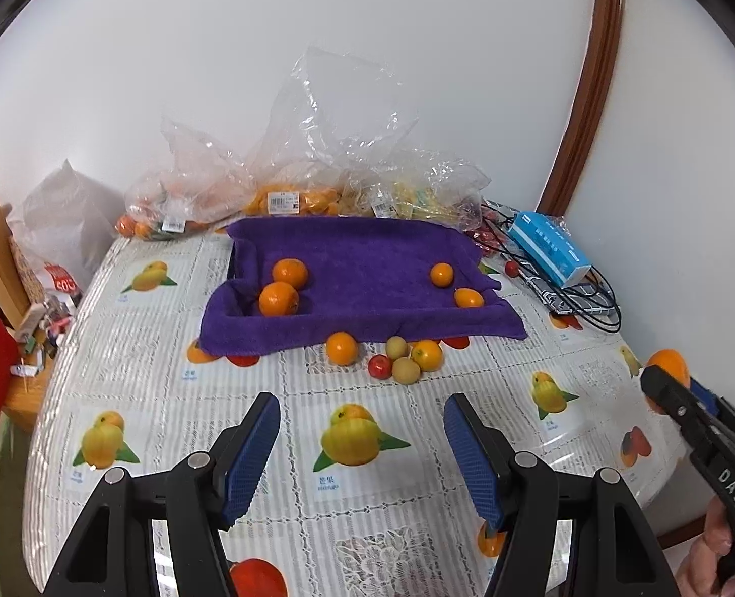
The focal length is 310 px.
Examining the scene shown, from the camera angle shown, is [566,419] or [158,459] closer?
[158,459]

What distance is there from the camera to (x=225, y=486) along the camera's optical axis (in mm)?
63

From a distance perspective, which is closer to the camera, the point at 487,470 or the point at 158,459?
the point at 487,470

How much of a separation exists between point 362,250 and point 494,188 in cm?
42.9

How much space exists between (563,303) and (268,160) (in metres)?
0.486

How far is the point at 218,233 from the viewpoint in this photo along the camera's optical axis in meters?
0.443

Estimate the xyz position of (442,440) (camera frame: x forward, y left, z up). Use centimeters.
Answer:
(25.9, -7.0, -13.0)

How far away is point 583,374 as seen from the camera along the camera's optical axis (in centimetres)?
35.0

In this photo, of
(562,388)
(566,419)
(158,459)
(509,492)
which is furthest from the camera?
(562,388)

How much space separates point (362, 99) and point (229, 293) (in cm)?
31.3

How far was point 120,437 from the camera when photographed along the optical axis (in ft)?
0.644

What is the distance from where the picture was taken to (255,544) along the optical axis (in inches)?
6.57

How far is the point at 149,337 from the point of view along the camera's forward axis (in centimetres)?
28.6

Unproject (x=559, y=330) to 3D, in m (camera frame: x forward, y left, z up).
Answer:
(0.403, -0.291, -0.044)

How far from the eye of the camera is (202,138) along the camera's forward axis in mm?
331

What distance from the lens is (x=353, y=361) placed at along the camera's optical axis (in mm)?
314

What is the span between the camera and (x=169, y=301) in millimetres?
329

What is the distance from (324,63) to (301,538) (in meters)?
0.512

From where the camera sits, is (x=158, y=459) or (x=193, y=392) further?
(x=193, y=392)

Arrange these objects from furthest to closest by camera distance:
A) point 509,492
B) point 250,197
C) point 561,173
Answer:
point 561,173
point 250,197
point 509,492

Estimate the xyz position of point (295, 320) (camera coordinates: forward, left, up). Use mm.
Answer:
(297, 70, -21)

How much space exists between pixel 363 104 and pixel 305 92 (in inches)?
4.15

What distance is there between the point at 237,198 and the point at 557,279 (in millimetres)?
525
